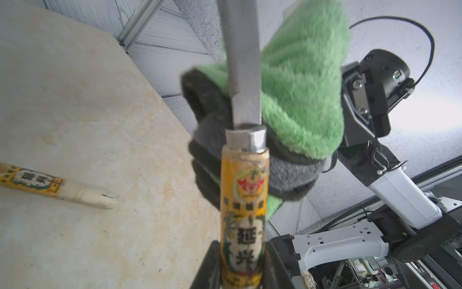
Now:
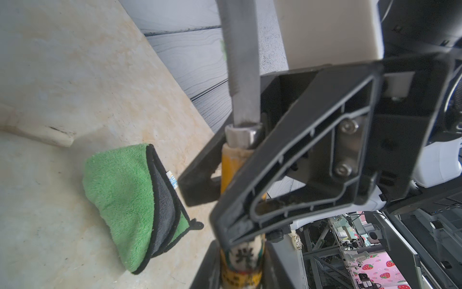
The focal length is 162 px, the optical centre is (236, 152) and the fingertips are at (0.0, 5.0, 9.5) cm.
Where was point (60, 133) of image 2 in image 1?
[108, 198]
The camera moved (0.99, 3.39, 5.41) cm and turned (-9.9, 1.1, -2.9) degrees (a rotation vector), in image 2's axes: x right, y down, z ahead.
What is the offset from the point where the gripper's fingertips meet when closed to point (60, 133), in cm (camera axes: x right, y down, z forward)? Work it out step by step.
Same point in image 1: (108, 198)
Lens distortion: small
With the camera's turn undone = (108, 198) rotated by (9.9, -1.1, 2.9) degrees = (105, 163)
Shift in x = 105 - 60 = 45 px
Pixels from centre = 105 - 236 = -131 px
Depth = (focal length × move right - pixels from centre × move ahead) / shift = (162 × 0.99 - (-131) × 5.41) / 45 = (160.38 - (-708.71)) / 45 = 869.09 / 45 = 19.3 cm
Right of the camera = (x - centre x) × depth / focal length = (60 - 236) × 19.3 / 162 = -21.0 cm
Down from the camera = (y - centre y) × depth / focal length = (133 - 152) × 19.3 / 162 = -2.3 cm
Offset = (right, down, depth) - fingertips = (-21.0, -2.3, 19.3) - (0.0, 5.0, 9.5) = (-21.0, -7.3, 9.8) cm
Between the fingers? no
